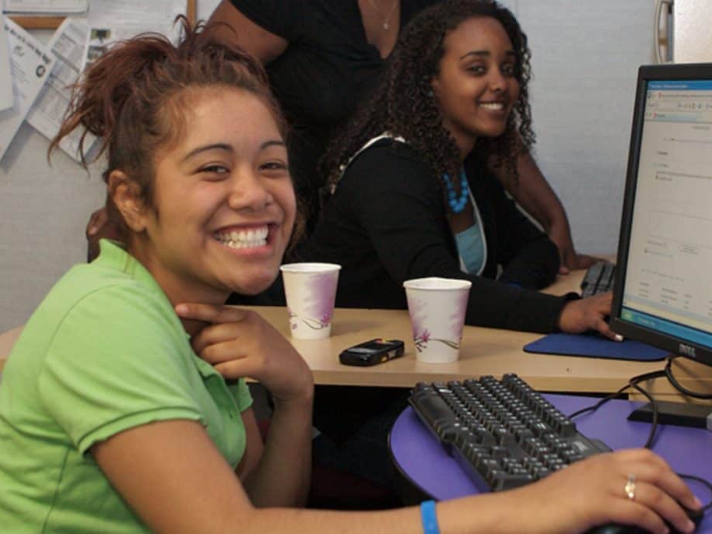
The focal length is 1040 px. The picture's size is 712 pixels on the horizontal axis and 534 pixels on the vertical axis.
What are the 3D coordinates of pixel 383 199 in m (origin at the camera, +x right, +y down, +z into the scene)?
(0.05, -0.13, 1.96)

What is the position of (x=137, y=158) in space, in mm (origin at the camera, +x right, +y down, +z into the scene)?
(-233, -116, 1104)

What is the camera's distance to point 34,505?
995 mm

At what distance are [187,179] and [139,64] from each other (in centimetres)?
18

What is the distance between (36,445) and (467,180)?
139 centimetres

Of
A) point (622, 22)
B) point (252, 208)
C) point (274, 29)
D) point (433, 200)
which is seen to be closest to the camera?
point (252, 208)

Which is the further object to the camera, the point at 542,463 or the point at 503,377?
the point at 503,377

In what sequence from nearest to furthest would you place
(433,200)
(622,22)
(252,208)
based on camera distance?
(252,208), (433,200), (622,22)

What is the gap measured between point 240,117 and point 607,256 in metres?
1.90

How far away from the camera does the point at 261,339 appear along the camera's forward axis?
1222 millimetres

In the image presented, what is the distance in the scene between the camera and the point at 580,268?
8.48ft

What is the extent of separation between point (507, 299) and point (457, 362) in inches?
9.8

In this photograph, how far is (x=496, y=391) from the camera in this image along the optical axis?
1.22 meters

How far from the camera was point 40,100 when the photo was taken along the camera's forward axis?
3.11 m

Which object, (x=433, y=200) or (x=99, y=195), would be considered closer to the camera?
(x=433, y=200)

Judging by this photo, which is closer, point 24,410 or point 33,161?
point 24,410

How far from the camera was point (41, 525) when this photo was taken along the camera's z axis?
3.26 ft

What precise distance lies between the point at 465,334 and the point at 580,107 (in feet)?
4.69

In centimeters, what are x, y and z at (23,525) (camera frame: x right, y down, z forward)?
(-32, 25, 100)

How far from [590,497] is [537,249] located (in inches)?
61.3

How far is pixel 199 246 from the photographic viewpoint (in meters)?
1.08

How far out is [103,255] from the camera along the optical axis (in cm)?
109

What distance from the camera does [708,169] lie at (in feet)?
3.98
